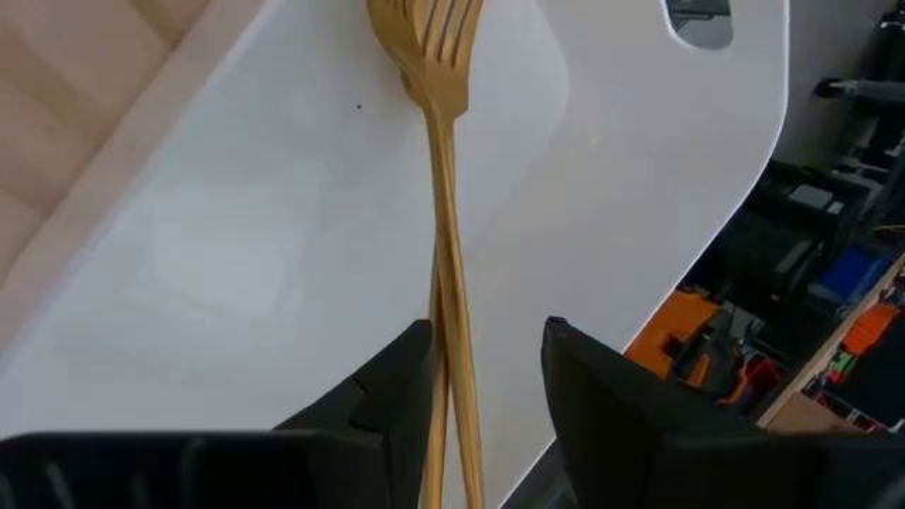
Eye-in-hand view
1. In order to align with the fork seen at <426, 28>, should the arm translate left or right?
left
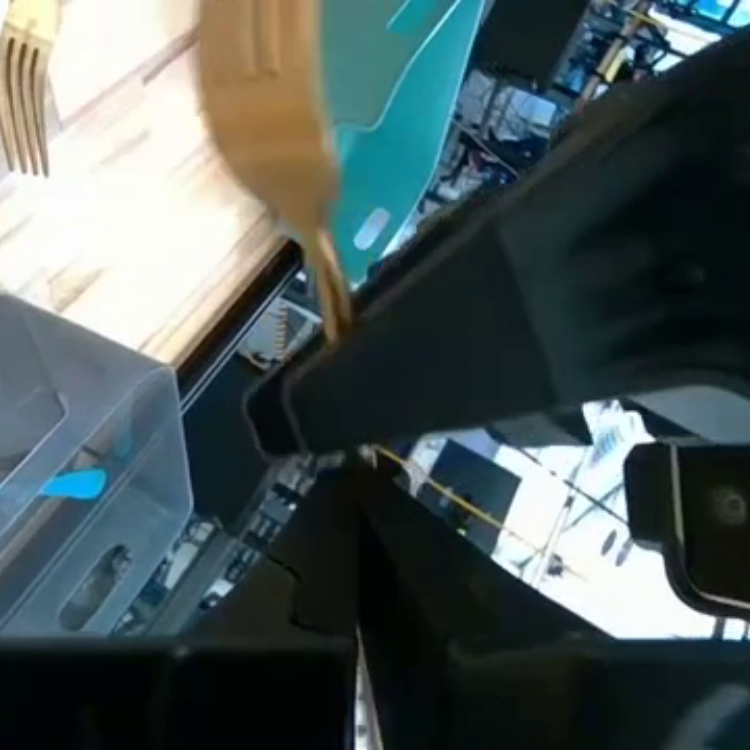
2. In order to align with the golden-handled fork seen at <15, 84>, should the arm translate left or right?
left
